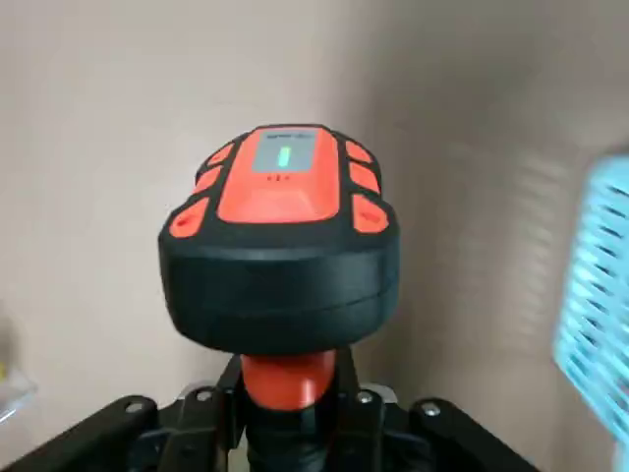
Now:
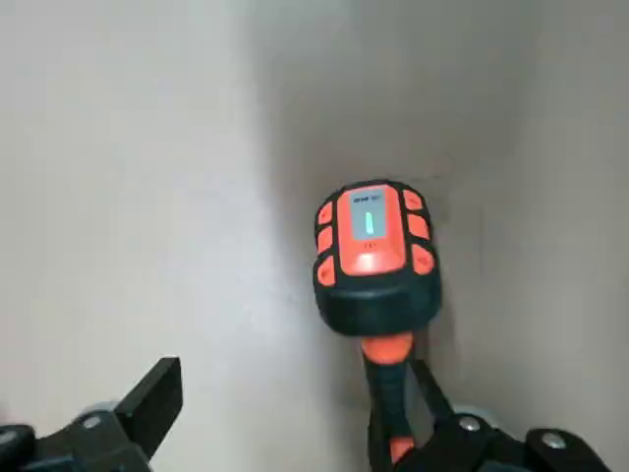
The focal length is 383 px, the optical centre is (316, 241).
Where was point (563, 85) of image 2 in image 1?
[384, 71]
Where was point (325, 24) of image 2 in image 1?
out of view
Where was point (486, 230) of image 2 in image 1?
hidden
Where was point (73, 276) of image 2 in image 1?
[20, 111]
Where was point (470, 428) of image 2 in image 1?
on the gripper
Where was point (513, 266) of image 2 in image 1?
hidden
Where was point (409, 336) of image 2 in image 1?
moved
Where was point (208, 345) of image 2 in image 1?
[112, 192]
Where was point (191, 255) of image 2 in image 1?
[114, 119]
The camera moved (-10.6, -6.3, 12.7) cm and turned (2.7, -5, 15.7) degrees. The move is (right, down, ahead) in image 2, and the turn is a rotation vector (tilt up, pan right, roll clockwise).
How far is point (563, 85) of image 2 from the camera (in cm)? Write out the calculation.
Same point in image 1: (384, 71)
Lens distortion: small
With the camera's turn undone = (384, 71) rotated by (-2.7, 5, -15.7) degrees = (371, 73)
Disparity in x = 371 - 563 = -192 px
Pixels from centre = 371 - 316 = 55 px
Depth = (focal length * move right - pixels from centre * move ahead) / disparity = (383 * (-10.6) - 55 * 12.7) / (-192) = (-4059.8 - 698.5) / (-192) = -4758.3 / (-192) = 24.8 cm
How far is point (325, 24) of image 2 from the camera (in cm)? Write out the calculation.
Same point in image 1: out of view, so can't triangulate
Depth by eye ~ 24.7 cm
